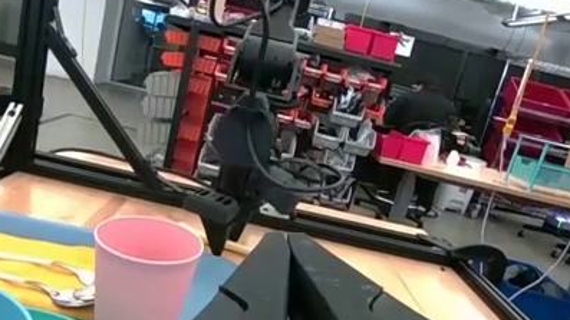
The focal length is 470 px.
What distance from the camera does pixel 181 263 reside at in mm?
325

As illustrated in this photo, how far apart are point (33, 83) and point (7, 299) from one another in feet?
1.705

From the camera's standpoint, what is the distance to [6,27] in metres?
4.825

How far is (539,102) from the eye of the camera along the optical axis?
12.977ft

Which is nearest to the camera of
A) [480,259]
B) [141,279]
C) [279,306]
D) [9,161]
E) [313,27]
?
[279,306]

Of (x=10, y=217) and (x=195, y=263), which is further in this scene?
(x=10, y=217)

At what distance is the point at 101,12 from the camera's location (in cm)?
486.2

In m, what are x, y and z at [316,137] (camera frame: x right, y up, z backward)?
(0.147, 0.112, -2.332)

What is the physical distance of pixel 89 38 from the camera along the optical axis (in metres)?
4.860

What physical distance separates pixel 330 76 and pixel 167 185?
1690 mm

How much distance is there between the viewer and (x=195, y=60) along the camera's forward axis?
8.481ft

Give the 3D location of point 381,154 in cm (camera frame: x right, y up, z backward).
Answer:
(46.9, 2.7, -237.6)

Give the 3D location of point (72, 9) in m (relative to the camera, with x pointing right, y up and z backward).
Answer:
(-2.299, 1.629, -4.808)

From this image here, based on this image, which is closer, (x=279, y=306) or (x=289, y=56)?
(x=279, y=306)

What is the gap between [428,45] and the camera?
14.788 feet

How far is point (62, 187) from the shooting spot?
69.7 centimetres

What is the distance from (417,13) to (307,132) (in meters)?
3.120

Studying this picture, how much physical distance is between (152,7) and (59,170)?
4678 millimetres

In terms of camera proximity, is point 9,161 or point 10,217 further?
point 9,161

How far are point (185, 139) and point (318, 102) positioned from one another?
0.806m

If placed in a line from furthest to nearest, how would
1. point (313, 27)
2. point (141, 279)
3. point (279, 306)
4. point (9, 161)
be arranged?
point (313, 27) → point (9, 161) → point (141, 279) → point (279, 306)

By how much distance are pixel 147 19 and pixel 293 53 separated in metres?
4.873

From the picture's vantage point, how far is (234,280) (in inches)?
3.03
